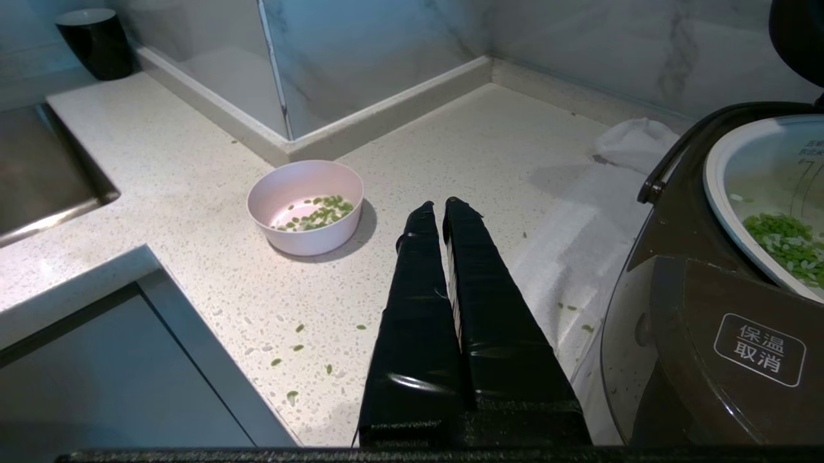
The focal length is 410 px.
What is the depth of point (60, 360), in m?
0.445
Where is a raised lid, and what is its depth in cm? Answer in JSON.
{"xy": [797, 38], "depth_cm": 26.4}
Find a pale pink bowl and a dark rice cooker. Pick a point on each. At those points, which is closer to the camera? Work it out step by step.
Pale pink bowl: pixel (309, 241), depth ≈ 39.2 cm
Dark rice cooker: pixel (708, 334), depth ≈ 13.2 cm
Compare the depths: 13.2 < 39.2
Answer: dark rice cooker
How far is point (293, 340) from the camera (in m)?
0.349
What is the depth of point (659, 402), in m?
0.138
